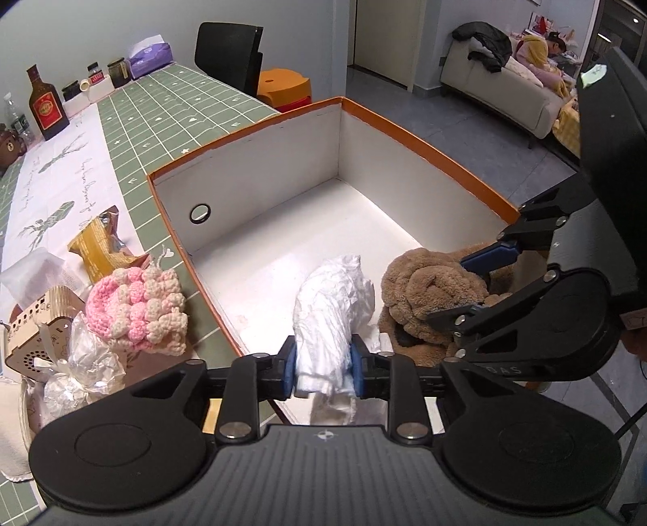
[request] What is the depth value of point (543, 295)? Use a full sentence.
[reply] The z-distance from the camera to point (543, 295) is 4.4 inches.
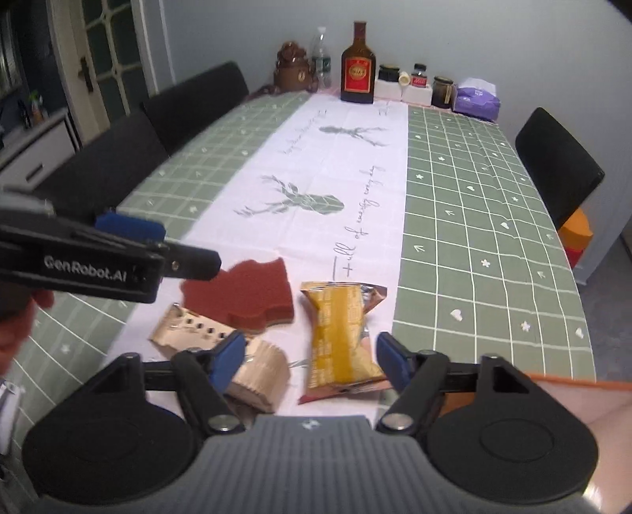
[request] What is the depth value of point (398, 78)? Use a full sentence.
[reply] The z-distance from the camera to point (398, 78) is 29.5 inches.
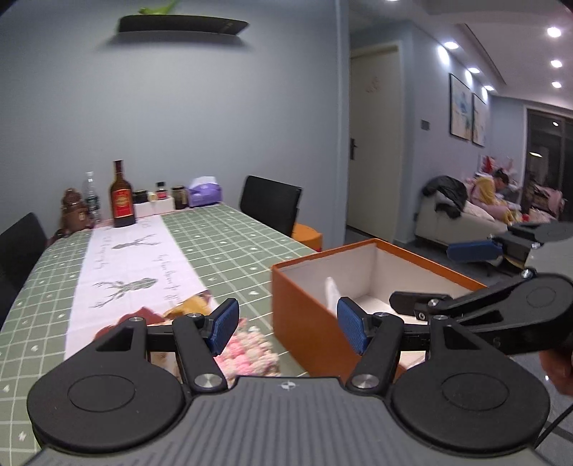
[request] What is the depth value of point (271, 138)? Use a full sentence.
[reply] The z-distance from the camera to point (271, 138) is 52.7 inches.
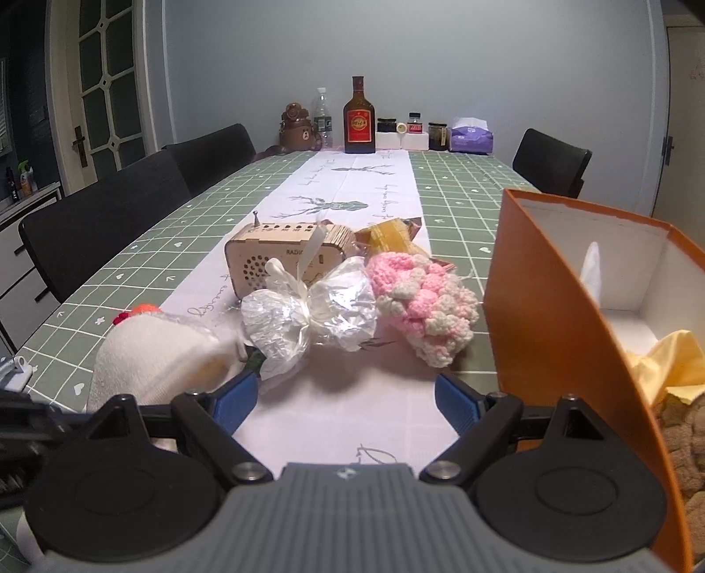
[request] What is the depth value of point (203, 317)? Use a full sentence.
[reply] The z-distance from the camera to point (203, 317) is 12.1 inches.
